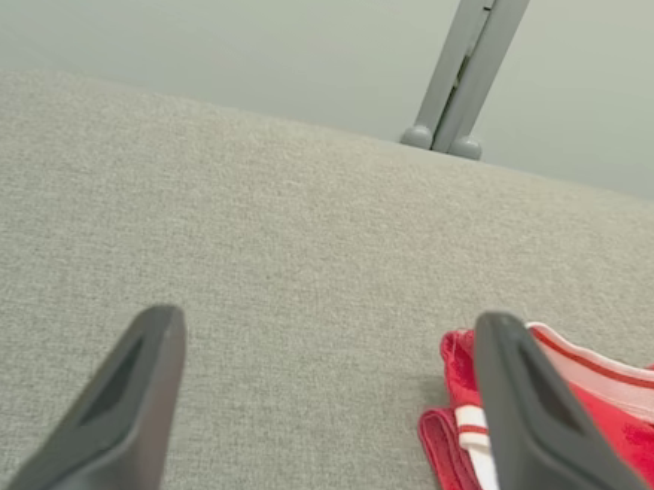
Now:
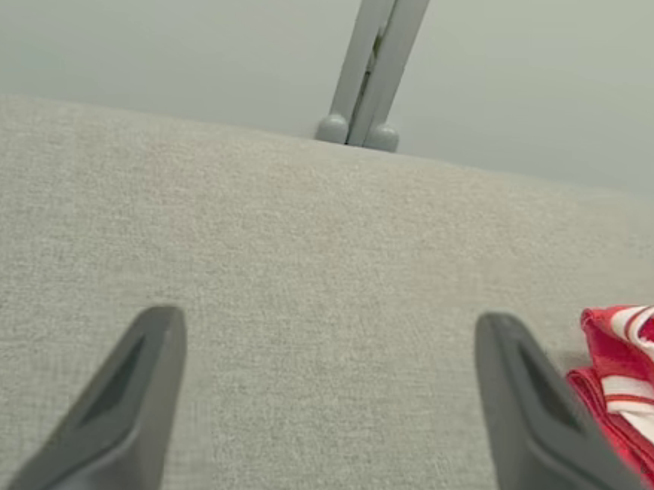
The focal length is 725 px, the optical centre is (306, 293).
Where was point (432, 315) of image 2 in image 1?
[529, 313]
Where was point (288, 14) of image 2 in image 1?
[382, 26]
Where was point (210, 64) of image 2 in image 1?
[304, 71]
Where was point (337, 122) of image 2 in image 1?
[422, 133]
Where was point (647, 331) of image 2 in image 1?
moved
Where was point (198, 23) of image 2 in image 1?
[296, 31]
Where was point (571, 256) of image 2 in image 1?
out of view
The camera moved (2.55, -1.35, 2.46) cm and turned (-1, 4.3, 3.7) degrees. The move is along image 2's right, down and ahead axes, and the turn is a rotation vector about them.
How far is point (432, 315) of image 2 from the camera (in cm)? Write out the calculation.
In image 1: (529, 313)
Lens distortion: small
Corrected for the turn = (529, 313) rotated by (1, -4.3, -3.7) degrees = (471, 288)
Parallax in x = 471 - 432 = 39 px
Pixels from centre = 471 - 306 = 165 px
Depth = (focal length × move right - pixels from centre × move ahead) / parallax = (725 × 2.55 - 165 × 2.46) / 39 = (1848.75 - 405.9) / 39 = 1442.85 / 39 = 37.0 cm
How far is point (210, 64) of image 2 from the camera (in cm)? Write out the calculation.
In image 1: (304, 71)
Lens distortion: small
Corrected for the turn = (304, 71) rotated by (1, -4.3, -3.7) degrees = (234, 59)
Parallax in x = 234 - 210 = 24 px
Pixels from centre = 234 - 306 = -72 px
Depth = (focal length × move right - pixels from centre × move ahead) / parallax = (725 × 2.55 - (-72) × 2.46) / 24 = (1848.75 - (-177.12)) / 24 = 2025.87 / 24 = 84.4 cm
